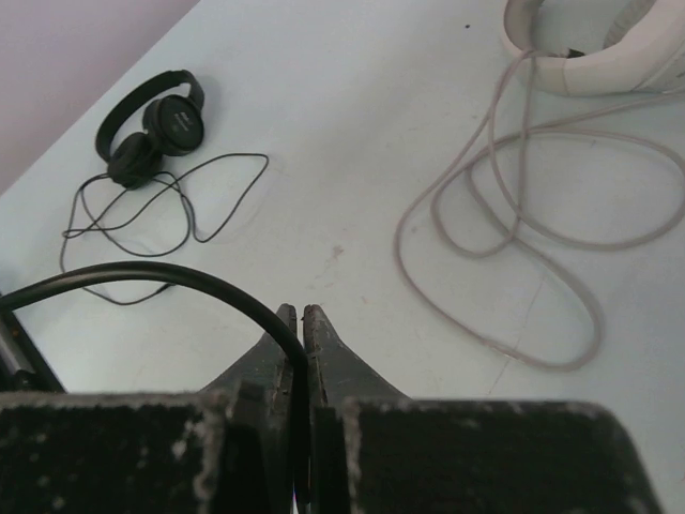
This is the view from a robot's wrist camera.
Quick one: the small black headphones located at (152, 125) or the white-grey headphones located at (632, 59), which is farther out from the camera? Answer in a sentence.
That's the small black headphones.
What depth does the camera see pixel (551, 82) at? Tell me briefly.
Roughly 415 mm from the viewpoint.
How far apart, point to point, are the white-grey headphones located at (632, 59) and the small black headphones located at (152, 125)? Tell me briefly.
Estimated: 453 mm.
How far is pixel (551, 82) from pixel (242, 94)? Tell me briefly.
Roughly 350 mm in a straight line.
As seen in the photo, which lies farther from the camera: pixel (88, 215) or pixel (361, 337)? Answer in a sentence.
The more distant is pixel (88, 215).
Between pixel (88, 215) and pixel (66, 196), what's the distance? Answer in a sentence.
It's about 64 mm.
Give me the depth of pixel (472, 301). Tell me briefly.
Close to 371 mm.
how far away is pixel (242, 94) from the camera in this shot
Answer in a sentence.
Pixel (242, 94) sits about 573 mm away.
